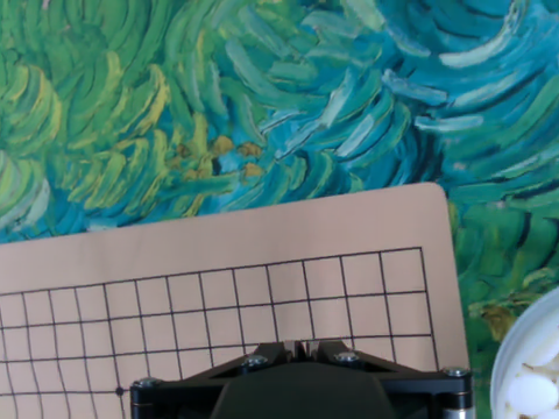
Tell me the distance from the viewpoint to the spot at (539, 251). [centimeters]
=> ~26 centimeters
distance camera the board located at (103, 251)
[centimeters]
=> ~35 centimeters
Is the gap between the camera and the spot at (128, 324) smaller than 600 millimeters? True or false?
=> true
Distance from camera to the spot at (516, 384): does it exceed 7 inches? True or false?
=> true
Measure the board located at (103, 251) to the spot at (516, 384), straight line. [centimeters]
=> ~26 centimeters
